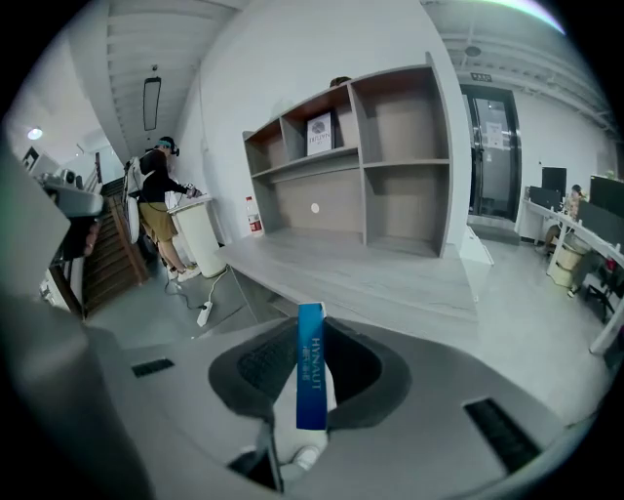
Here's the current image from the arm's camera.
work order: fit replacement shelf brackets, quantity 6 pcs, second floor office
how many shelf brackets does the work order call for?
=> 6 pcs
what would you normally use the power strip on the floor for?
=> it's for plugging several electrical devices into one outlet.
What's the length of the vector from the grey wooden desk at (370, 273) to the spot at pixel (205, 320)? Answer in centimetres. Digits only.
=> 103.5
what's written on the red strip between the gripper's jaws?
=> the strip is actually blue, and it says hynaut.
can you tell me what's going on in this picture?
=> it's a fisheye view of an office with a grey desk and shelves in the middle, a person standing at a table on the left, and workstations on the right.
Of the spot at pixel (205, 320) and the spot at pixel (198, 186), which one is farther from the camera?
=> spot at pixel (198, 186)
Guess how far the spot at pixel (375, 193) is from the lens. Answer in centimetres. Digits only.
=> 52.1
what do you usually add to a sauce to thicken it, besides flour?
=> cornstarch mixed with cold water
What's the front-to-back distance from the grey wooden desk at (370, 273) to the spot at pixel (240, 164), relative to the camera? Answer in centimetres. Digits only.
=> 62.1
